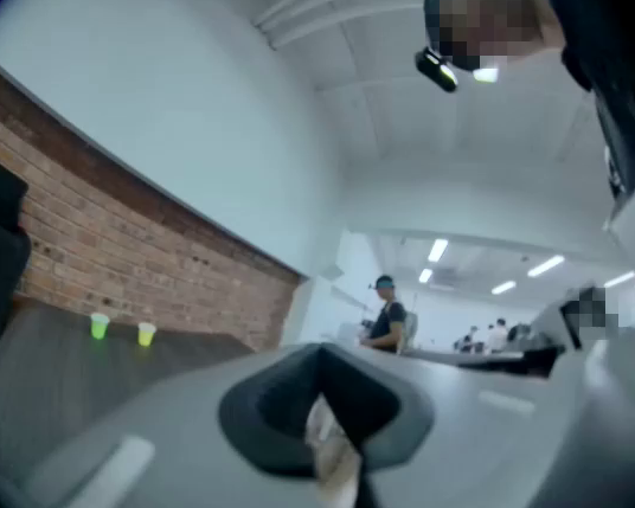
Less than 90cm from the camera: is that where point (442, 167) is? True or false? False.
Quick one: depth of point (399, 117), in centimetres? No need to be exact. 164cm.
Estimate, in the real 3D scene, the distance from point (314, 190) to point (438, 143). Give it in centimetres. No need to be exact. 168cm.
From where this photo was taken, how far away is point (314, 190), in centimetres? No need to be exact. 168cm.
